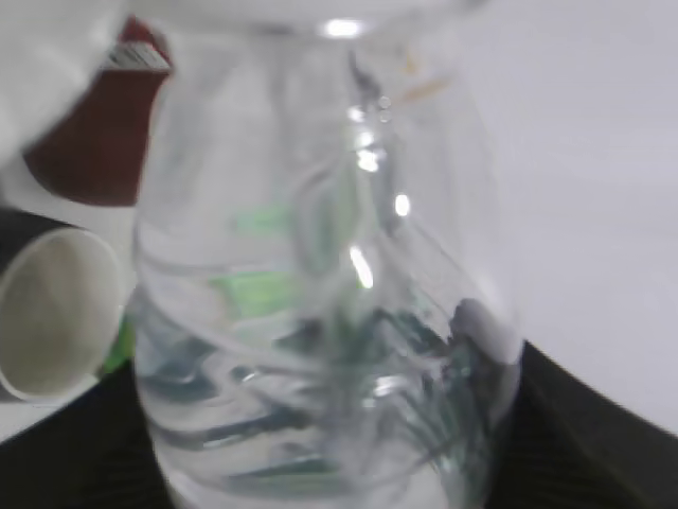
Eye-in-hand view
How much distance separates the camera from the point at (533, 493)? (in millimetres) Approximately 79 mm.
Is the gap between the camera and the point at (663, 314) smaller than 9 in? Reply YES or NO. NO
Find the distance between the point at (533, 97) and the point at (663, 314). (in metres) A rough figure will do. Close to 0.19 m.
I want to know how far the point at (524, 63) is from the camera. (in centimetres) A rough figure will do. The depth is 39 cm.
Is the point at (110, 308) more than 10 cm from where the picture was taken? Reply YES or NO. YES
